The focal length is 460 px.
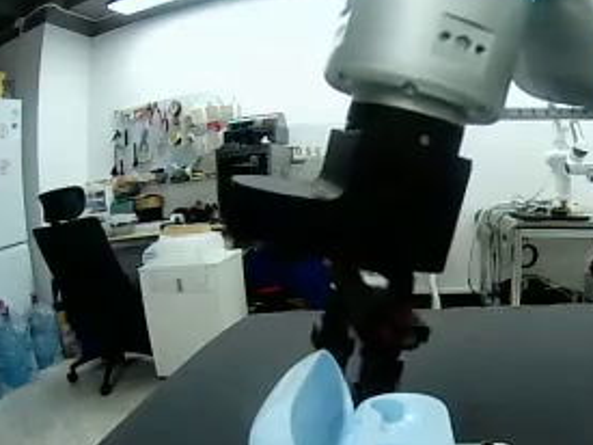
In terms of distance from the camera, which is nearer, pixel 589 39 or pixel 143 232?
pixel 589 39

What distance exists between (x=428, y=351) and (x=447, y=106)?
347mm

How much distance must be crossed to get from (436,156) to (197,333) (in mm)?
2155

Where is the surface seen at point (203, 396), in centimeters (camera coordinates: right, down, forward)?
(-9.8, 16.5, 42.3)

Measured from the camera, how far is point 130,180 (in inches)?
138.43

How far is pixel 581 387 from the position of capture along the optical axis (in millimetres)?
338

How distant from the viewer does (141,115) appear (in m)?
3.517

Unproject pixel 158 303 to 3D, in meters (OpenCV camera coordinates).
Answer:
(-0.709, 0.376, 2.210)

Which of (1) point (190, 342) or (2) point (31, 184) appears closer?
(1) point (190, 342)

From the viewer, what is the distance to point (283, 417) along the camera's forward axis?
8.6 centimetres

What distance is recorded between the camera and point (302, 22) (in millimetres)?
3156

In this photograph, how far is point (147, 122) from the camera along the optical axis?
11.466ft

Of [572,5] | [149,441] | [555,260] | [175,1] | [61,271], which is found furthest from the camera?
[175,1]

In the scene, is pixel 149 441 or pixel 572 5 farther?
pixel 149 441

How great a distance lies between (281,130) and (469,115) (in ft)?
9.059

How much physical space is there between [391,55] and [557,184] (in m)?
2.784

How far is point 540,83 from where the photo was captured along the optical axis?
233 mm

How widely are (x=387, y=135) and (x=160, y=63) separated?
12.182 ft

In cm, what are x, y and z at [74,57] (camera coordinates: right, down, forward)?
(-201.9, -149.8, 350.9)

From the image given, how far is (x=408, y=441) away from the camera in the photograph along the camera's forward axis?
0.304 feet

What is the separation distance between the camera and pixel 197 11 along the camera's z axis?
11.160 ft

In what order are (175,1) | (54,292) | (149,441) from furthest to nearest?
1. (175,1)
2. (54,292)
3. (149,441)

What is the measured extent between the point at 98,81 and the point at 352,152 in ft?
13.509
